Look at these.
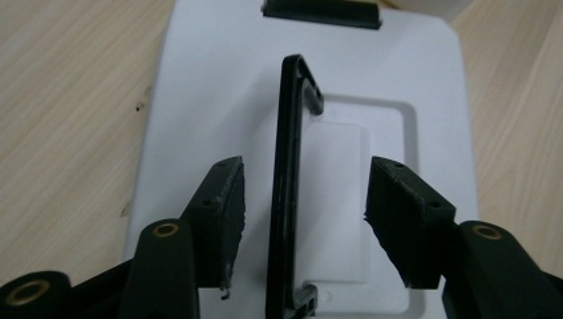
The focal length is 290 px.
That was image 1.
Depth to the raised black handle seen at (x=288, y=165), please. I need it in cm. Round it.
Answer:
10
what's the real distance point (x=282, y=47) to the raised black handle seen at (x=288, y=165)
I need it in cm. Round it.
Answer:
9
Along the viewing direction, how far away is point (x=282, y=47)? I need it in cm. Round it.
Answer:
16
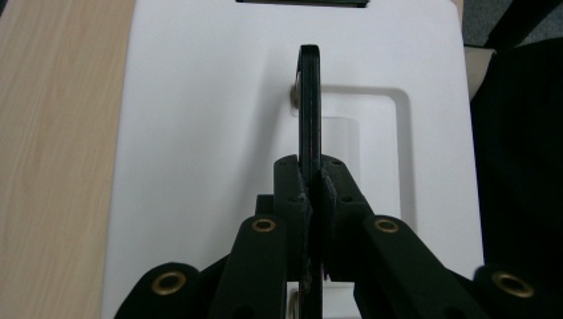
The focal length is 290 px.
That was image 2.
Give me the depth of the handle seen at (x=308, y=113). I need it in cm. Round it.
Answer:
11
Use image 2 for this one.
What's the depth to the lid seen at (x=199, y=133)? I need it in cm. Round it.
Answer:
18
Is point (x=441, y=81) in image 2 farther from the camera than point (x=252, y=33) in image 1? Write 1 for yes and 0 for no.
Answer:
1
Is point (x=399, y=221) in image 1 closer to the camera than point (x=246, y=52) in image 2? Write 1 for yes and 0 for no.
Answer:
1
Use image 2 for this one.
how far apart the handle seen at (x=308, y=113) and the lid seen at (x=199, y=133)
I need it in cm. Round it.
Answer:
9
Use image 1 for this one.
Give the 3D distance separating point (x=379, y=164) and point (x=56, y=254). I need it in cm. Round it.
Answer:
17
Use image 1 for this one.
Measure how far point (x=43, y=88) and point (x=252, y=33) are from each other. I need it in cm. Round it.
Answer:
13
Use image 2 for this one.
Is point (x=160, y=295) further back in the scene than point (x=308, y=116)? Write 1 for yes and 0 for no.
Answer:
0
